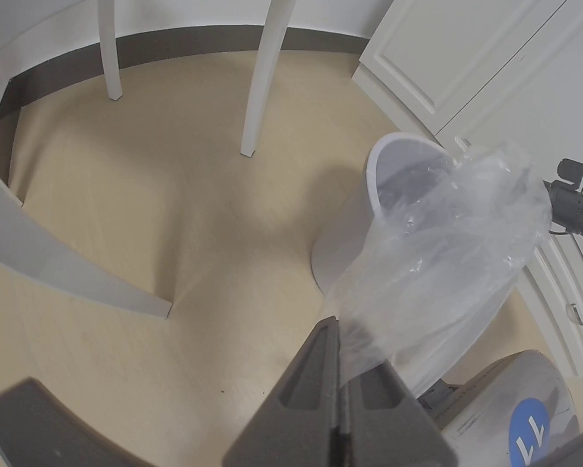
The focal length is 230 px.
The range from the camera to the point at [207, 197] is 40.4 cm.
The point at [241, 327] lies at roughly 34.1 cm from the camera.
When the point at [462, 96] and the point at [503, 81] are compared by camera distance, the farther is the point at [462, 96].
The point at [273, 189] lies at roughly 44.7 cm from the camera.
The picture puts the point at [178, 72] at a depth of 50.5 cm.
